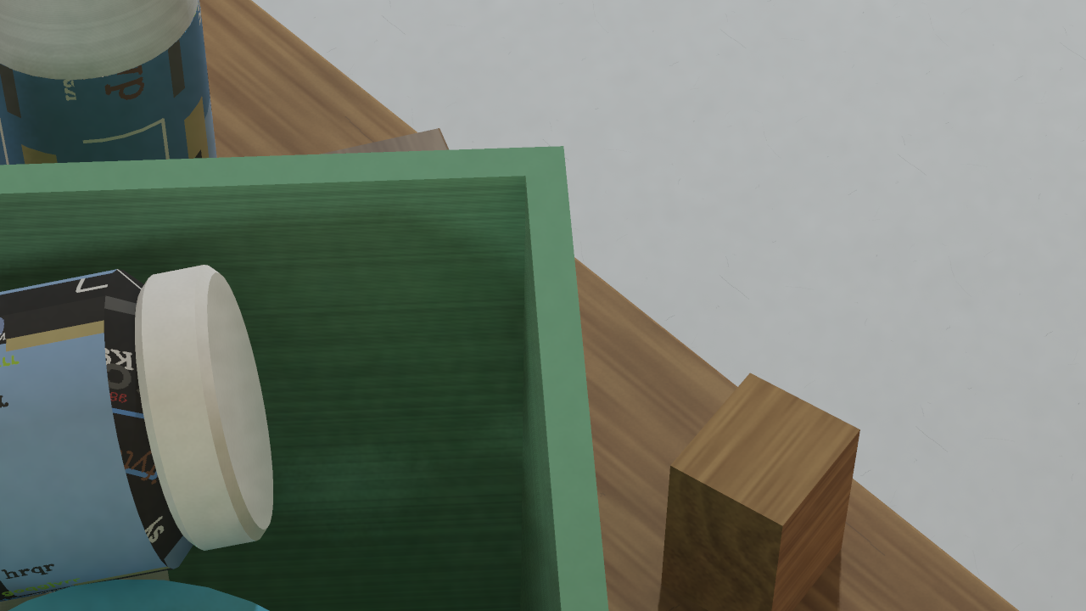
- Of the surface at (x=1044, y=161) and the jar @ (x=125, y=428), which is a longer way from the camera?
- The surface at (x=1044, y=161).
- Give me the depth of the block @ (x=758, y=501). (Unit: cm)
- 67.0 cm.
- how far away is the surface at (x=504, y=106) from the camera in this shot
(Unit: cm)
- 205.7 cm.
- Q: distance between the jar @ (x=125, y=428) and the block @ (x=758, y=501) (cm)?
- 20.7 cm.
